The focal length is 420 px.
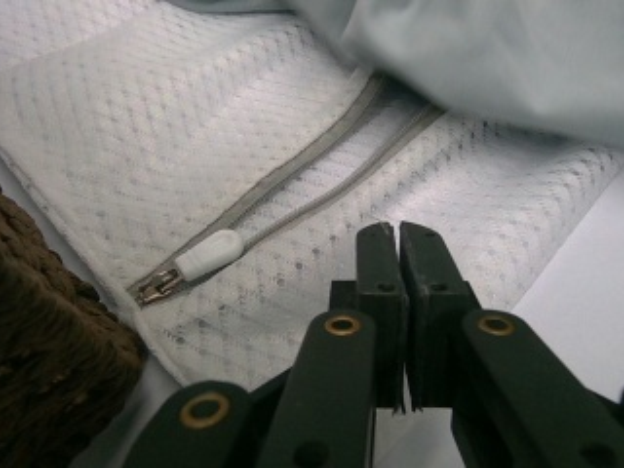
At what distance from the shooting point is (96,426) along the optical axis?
0.330 ft

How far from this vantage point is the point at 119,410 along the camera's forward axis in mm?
104

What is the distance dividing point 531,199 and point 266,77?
109 mm

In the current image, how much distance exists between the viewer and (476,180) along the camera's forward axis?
0.451 ft

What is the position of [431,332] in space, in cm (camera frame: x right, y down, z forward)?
(2.1, 1.7, 7.1)

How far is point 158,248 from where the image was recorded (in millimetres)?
128

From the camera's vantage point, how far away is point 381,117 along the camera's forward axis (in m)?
0.16

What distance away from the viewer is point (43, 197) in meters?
0.14

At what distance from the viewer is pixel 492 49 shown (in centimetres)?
14.1

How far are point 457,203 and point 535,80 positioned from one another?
56 millimetres

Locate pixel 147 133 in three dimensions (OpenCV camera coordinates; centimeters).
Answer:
(-5.6, -3.5, 15.1)

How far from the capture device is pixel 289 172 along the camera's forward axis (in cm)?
14.3

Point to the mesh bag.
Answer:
(231, 147)

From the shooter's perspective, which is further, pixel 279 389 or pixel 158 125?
pixel 158 125

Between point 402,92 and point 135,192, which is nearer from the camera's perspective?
point 135,192

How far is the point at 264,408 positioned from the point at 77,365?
0.04 meters

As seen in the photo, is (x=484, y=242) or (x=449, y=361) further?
(x=484, y=242)

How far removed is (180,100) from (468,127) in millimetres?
106
